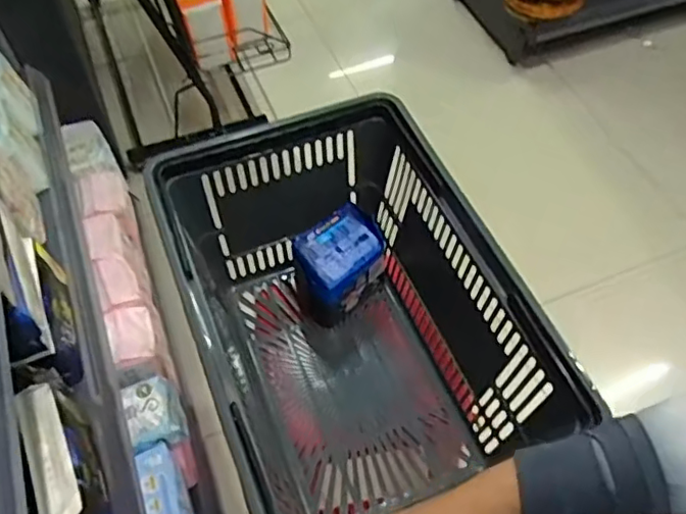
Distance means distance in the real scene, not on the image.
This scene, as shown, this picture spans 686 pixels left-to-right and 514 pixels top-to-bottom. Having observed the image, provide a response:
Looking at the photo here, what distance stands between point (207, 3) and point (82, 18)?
32.55 inches

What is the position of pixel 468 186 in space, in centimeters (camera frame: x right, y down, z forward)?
(49.8, -28.3, 241.0)

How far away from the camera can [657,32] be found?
1675 mm

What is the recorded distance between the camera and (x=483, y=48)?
1878 mm

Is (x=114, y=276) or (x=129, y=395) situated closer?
(x=129, y=395)

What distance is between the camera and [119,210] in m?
1.054

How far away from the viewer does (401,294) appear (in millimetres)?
849

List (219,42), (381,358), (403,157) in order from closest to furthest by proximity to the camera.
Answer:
(403,157) < (381,358) < (219,42)

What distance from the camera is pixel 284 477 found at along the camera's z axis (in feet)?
2.406

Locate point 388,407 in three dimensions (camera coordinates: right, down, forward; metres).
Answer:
(0.059, 0.195, 0.785)

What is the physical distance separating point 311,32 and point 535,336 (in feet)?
4.771

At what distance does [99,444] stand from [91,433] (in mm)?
21

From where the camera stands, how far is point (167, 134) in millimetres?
1580

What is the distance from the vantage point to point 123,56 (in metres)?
1.762

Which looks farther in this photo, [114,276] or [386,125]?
[114,276]

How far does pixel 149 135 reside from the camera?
1.608 metres

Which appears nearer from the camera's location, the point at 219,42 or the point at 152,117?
the point at 219,42

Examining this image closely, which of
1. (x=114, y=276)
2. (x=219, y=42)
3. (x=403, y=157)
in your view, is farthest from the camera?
(x=219, y=42)

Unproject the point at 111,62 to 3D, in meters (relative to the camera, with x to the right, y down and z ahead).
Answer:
(-0.638, -0.537, 1.671)

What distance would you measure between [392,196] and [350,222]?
65 millimetres

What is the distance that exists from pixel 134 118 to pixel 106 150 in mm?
565

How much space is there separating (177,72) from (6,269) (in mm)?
1239

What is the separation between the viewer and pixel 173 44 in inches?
51.59
